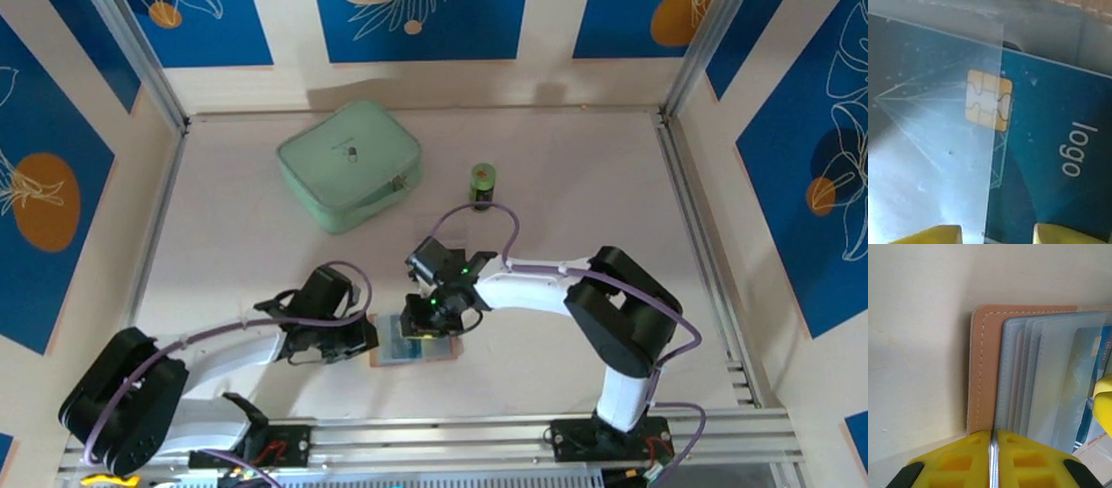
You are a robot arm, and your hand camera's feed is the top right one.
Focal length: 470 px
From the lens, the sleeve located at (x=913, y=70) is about 0.089 m away.
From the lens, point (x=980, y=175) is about 0.095 m away.
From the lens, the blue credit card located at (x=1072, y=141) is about 0.081 m away.
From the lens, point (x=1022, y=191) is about 0.091 m away.
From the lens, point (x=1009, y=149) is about 0.088 m away.
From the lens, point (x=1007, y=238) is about 0.099 m away.
